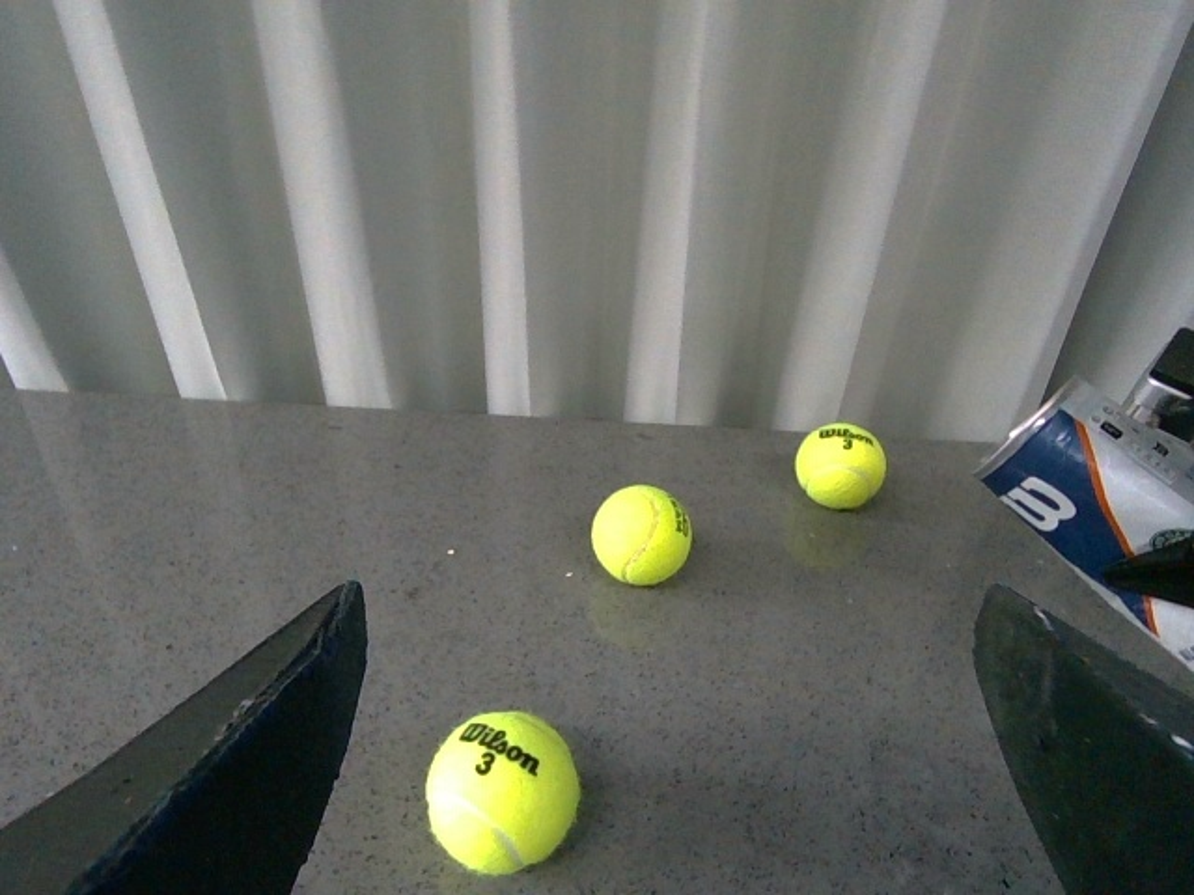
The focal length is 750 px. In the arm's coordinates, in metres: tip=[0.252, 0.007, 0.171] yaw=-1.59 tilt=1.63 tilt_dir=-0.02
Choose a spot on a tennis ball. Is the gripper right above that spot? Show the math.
Tennis ball: at (504, 784)
Spot straight below the gripper: below the image
Error right in the image ~ -0.042 m
Error up in the image ~ 0.137 m
Image right, in the arm's axes = (cos(yaw), sin(yaw)) = (cos(-1.59), sin(-1.59)) = (-0.019, -1.000)
Image up, in the arm's axes = (-sin(yaw), cos(yaw)) = (1.000, -0.019)
Move = error right * image right + error up * image up = -0.042 * (-0.019, -1.000) + 0.137 * (1.000, -0.019) = (0.138, 0.039) m
New position = tip + move = (0.252, 0.007) + (0.138, 0.039) = (0.390, 0.046) m
Length of the move = sqrt(0.138**2 + 0.039**2) = 0.143 m
Lined up (within 0.02 m)? 0.143 >= 0.02, so no
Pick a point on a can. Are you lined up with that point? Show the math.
Can: at (1096, 480)
Spot straight below the gripper: below the image
Error right in the image ~ 0.189 m
Error up in the image ~ 0.172 m
Image right, in the arm's axes = (cos(yaw), sin(yaw)) = (cos(-1.59), sin(-1.59)) = (-0.019, -1.000)
Image up, in the arm's axes = (-sin(yaw), cos(yaw)) = (1.000, -0.019)
Move = error right * image right + error up * image up = 0.189 * (-0.019, -1.000) + 0.172 * (1.000, -0.019) = (0.168, -0.192) m
New position = tip + move = (0.252, 0.007) + (0.168, -0.192) = (0.420, -0.185) m
Length of the move = sqrt(0.168**2 + (-0.192)**2) = 0.255 m
Lined up (within 0.02 m)? 0.255 >= 0.02, so no
